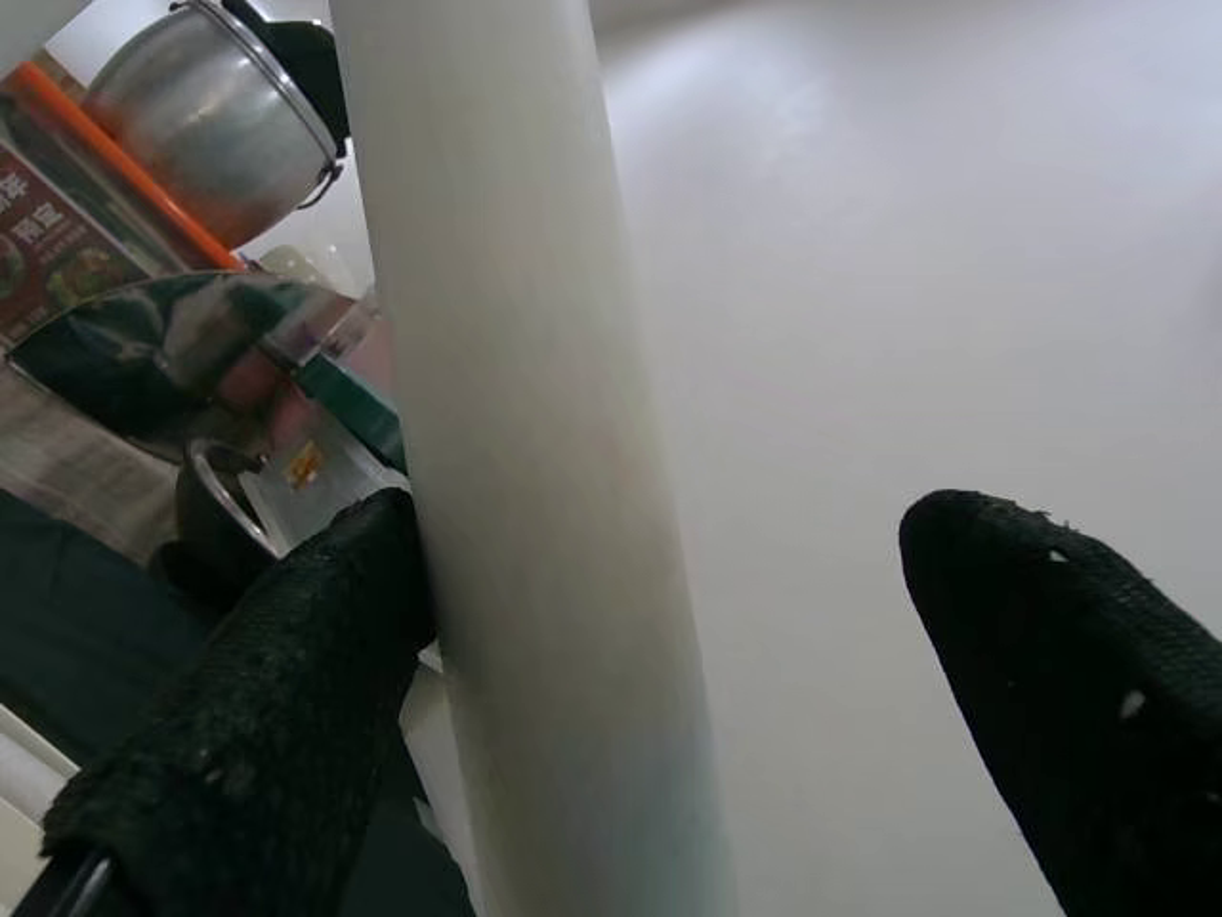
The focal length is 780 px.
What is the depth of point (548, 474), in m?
0.087
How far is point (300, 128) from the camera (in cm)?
105.4
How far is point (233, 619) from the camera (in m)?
0.069
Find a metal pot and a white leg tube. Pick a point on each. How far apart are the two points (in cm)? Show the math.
Metal pot: at (193, 96), depth: about 98.6 cm
White leg tube: at (472, 94), depth: about 8.7 cm
Offset in the image plane: about 67.9 cm
Depth offset = 98.6 - 8.7 = 89.9 cm
Straight-line distance = sqrt(offset in the image plane^2 + depth offset^2) = sqrt(67.9^2 + 89.9^2) = 112.7 cm
